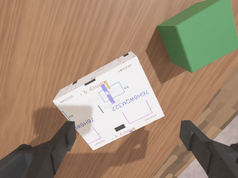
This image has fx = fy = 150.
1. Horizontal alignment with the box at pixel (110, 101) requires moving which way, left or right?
Left.
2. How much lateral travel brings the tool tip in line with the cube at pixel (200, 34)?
6.2 cm right.
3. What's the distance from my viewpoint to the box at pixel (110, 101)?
Around 16.2 cm.
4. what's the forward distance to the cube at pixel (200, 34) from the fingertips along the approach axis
Around 1.9 cm.
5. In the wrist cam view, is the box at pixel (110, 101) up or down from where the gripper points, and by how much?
1.3 cm up.
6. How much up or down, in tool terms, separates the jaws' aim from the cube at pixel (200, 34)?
8.2 cm up.
